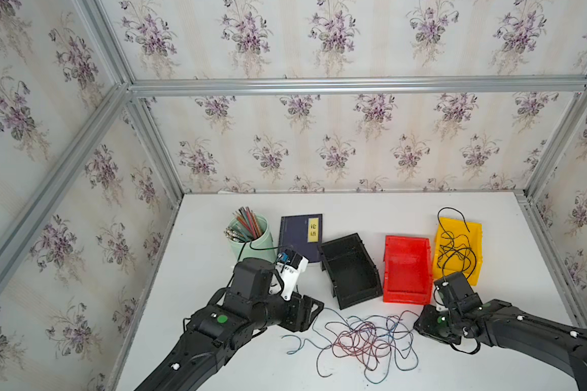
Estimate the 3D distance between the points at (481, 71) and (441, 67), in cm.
10.9
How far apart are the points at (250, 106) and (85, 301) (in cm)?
63.6
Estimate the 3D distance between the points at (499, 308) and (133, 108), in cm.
100.7
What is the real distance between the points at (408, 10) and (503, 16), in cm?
22.6
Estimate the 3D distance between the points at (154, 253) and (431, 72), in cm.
95.3
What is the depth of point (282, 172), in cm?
121.3
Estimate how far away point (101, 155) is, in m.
0.89
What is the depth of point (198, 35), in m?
0.90
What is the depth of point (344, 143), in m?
1.15
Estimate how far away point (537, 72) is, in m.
0.97
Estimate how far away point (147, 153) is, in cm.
109.2
